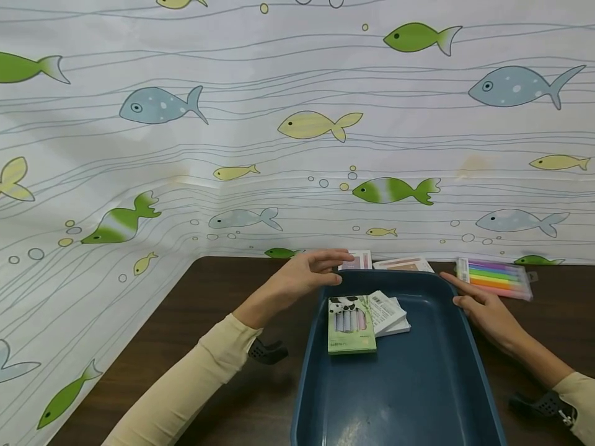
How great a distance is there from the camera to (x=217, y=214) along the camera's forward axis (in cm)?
66.3

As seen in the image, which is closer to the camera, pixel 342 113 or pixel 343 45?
pixel 343 45

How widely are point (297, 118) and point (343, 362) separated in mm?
466

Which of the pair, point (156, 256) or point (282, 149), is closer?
point (282, 149)

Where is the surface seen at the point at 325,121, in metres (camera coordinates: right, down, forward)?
(0.050, -0.199, 0.502)

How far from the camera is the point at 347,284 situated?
0.60 metres

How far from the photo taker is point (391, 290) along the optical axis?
0.57 meters

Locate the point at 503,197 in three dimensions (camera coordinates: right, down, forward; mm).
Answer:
(414, -57, 531)

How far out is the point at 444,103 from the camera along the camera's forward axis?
1.479 ft

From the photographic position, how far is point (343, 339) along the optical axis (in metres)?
0.47

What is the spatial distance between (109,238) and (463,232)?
0.70 metres

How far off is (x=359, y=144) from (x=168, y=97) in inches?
13.44

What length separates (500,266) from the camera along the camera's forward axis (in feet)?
1.99

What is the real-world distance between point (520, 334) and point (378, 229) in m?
0.34

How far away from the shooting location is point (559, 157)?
45.4 cm

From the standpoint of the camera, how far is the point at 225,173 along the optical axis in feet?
1.89

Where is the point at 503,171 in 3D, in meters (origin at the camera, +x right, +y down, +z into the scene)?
(0.390, -0.108, 0.500)

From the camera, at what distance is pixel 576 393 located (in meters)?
0.33

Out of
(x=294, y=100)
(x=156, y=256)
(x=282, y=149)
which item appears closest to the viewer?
(x=294, y=100)

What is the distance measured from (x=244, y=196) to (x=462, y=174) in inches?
17.40

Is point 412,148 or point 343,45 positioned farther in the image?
point 412,148

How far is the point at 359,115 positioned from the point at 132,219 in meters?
0.49

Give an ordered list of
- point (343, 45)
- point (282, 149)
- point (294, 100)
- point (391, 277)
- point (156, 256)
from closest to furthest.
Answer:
point (343, 45) → point (294, 100) → point (282, 149) → point (391, 277) → point (156, 256)
